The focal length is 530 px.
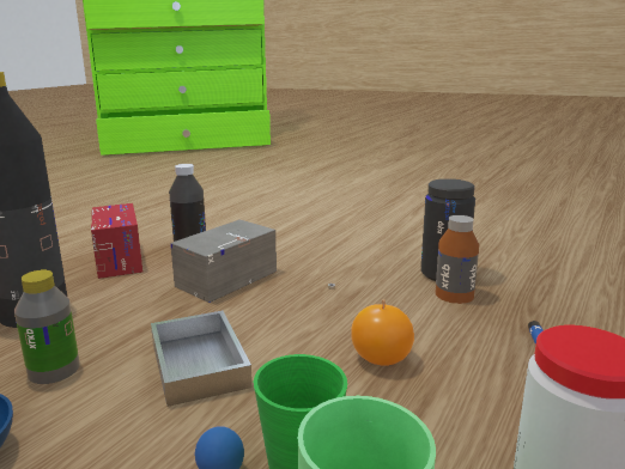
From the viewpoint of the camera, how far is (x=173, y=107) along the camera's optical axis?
1.765 meters

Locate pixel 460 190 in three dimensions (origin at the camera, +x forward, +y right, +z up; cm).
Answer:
(72.3, 19.6, 5.9)

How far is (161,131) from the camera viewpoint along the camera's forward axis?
1.643 m

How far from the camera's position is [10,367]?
0.559m

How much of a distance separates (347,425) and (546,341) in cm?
13.8

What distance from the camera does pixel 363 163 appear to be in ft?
4.976

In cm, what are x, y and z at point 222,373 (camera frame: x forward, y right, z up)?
(51.8, -9.0, -13.8)

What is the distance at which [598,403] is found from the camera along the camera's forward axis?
1.038 feet

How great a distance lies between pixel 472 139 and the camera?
185.1 cm

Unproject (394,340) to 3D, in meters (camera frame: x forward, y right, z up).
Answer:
(0.548, 0.082, -0.107)

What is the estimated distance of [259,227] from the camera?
789 millimetres

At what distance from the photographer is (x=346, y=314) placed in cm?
68.5

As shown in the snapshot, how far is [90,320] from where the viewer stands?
66.1cm
